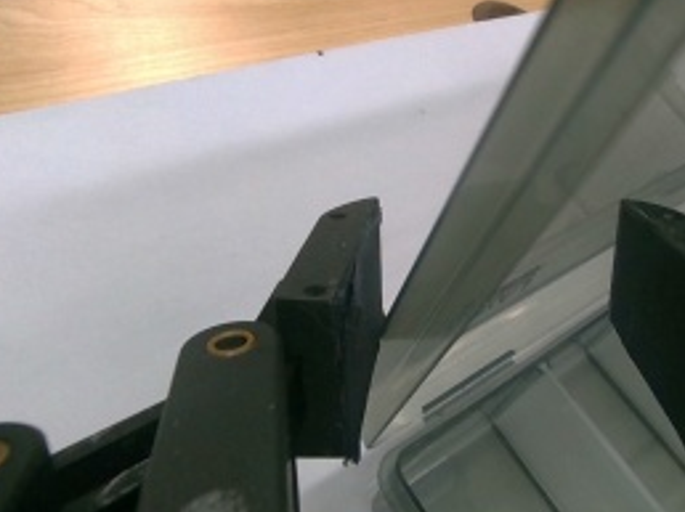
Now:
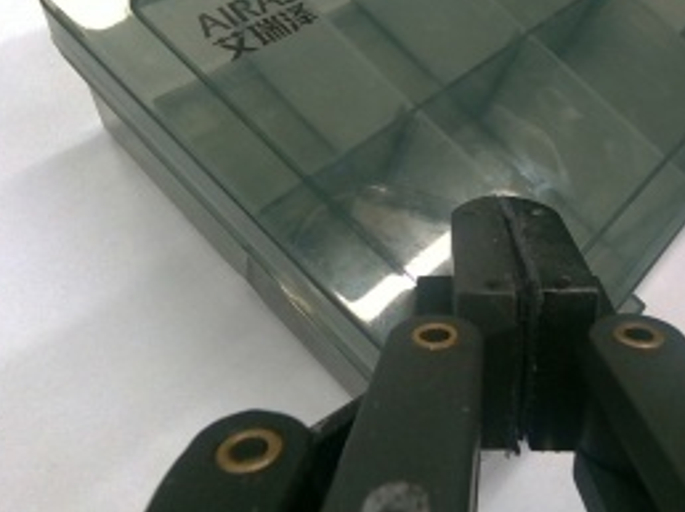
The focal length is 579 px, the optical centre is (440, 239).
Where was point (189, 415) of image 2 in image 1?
out of view
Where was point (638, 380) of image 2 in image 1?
on the gripper
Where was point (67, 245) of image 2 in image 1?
out of view
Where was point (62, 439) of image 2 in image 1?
out of view
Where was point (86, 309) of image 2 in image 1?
out of view
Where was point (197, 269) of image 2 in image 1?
out of view
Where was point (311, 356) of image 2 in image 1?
out of view
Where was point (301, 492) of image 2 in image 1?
on the gripper
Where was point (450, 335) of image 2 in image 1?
on the gripper
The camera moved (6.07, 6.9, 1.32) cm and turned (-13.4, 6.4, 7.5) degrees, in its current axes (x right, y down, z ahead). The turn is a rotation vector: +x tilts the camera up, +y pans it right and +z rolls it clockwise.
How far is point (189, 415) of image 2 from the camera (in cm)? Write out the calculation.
Match in image 1: out of view, so can't triangulate
Depth ~ 13.5 cm
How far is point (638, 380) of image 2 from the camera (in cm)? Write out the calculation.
Match in image 1: it moves with the camera, so can't triangulate
Depth ~ 6.5 cm
